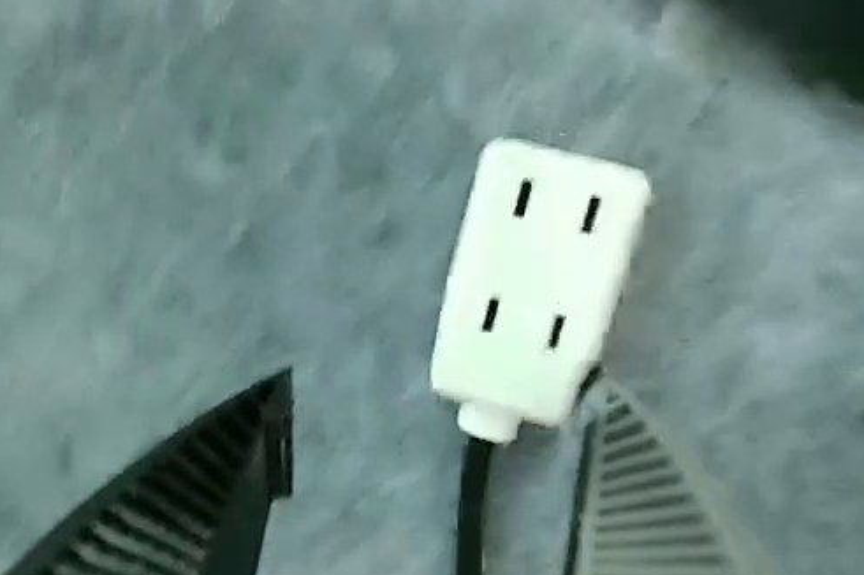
the white outlet block_width - 30 millimetres
camera range to the white outlet block - 139 millimetres
the white outlet block long side - 47 millimetres
